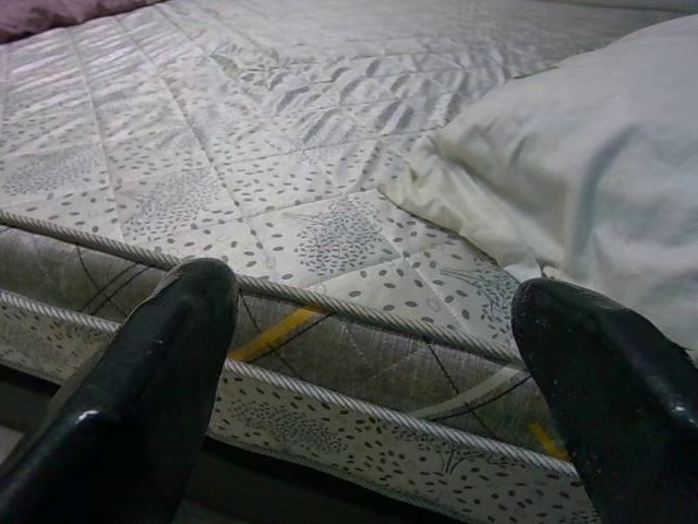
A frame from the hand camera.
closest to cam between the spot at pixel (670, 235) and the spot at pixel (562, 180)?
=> spot at pixel (670, 235)
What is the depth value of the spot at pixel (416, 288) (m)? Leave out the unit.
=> 0.330
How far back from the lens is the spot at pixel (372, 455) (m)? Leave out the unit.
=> 0.369
